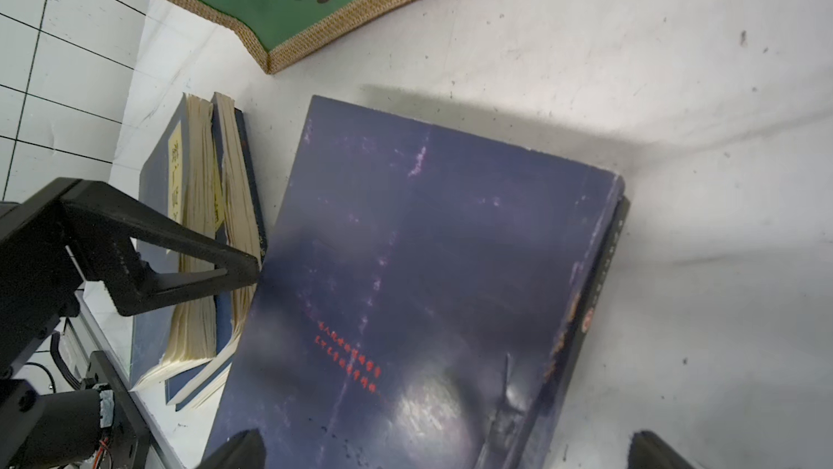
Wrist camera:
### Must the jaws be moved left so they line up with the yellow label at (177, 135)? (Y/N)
Y

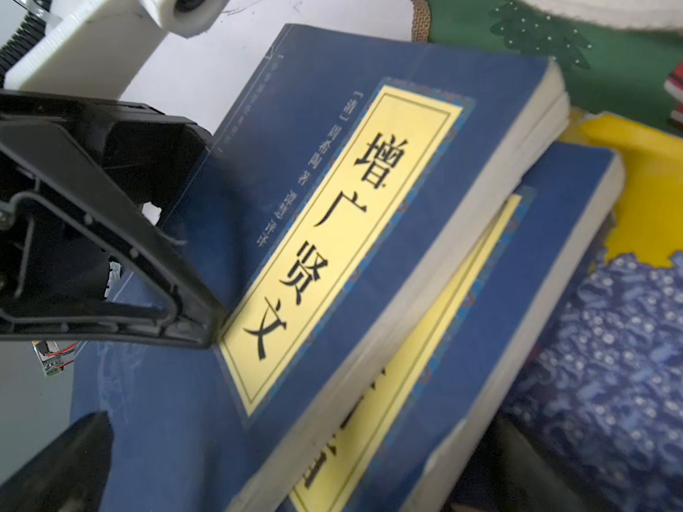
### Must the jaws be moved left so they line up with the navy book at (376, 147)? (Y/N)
N

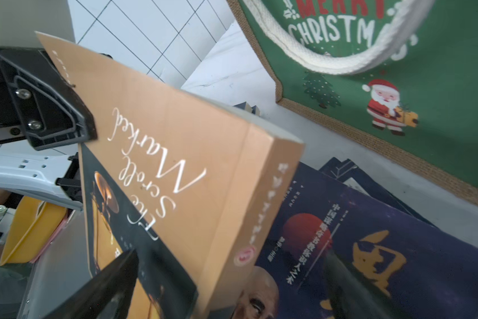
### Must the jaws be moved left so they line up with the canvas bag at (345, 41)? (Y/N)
N

